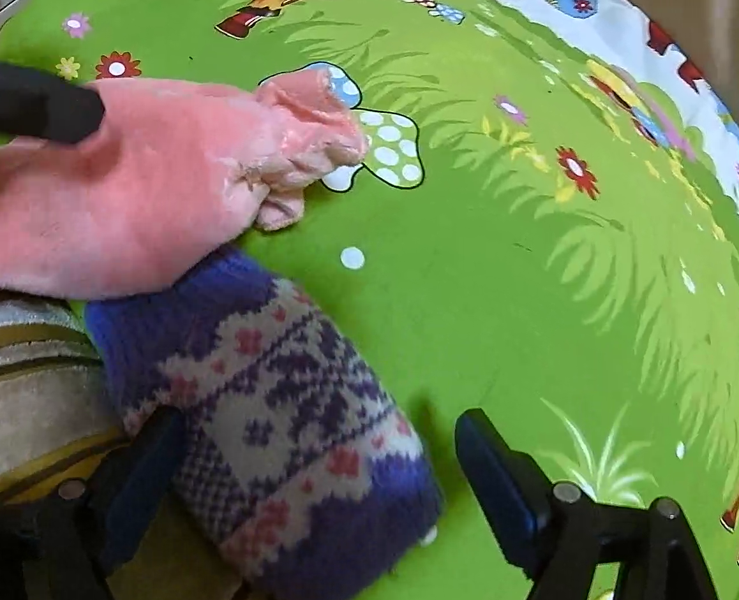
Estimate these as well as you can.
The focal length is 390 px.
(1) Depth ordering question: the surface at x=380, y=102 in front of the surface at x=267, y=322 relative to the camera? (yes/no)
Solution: No
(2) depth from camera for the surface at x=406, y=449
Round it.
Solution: The depth is 0.11 m.
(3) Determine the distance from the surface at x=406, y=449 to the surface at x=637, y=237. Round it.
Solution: About 0.22 m apart.
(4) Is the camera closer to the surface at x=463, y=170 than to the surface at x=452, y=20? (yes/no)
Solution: Yes
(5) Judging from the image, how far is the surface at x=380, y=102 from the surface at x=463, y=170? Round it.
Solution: I'd say 0.06 m.
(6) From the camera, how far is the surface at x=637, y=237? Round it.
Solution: The surface at x=637, y=237 sits about 0.22 m away.
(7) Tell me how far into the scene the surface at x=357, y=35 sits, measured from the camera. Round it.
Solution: Depth: 0.22 m.
